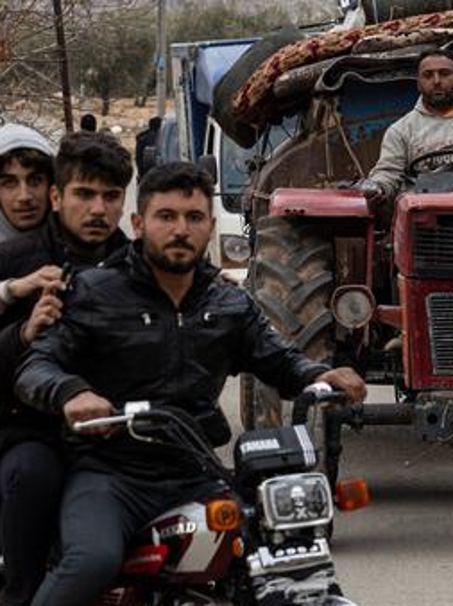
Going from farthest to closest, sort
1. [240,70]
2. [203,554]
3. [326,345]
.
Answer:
[240,70]
[326,345]
[203,554]

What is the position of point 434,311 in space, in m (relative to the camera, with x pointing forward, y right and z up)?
(10.65, 0.99, -0.04)

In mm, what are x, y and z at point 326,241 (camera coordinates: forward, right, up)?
(11572, 521, 320)

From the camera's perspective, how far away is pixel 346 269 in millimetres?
11630

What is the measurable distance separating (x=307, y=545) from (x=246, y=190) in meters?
8.99

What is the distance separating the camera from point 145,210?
19.9 feet

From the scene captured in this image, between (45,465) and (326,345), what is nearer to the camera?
(45,465)

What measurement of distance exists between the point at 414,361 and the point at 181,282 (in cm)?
469

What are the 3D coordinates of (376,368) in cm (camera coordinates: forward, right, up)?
(1145, 77, -34)

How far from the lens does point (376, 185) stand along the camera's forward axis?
11518 millimetres

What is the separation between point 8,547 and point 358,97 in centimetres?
712

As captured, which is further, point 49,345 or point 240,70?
point 240,70

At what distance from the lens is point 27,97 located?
2044cm

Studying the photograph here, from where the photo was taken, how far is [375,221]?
11.6 meters

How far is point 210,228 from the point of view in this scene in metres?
6.13

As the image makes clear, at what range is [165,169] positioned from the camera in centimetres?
609

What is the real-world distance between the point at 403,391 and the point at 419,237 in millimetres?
934

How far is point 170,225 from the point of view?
6006mm

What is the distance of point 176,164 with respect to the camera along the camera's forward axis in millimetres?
6111

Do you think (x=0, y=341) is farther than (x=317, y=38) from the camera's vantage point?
No

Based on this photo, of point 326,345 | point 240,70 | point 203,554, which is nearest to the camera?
point 203,554

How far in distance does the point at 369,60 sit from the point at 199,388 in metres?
6.74

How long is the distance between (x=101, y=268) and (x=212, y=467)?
2.25 ft
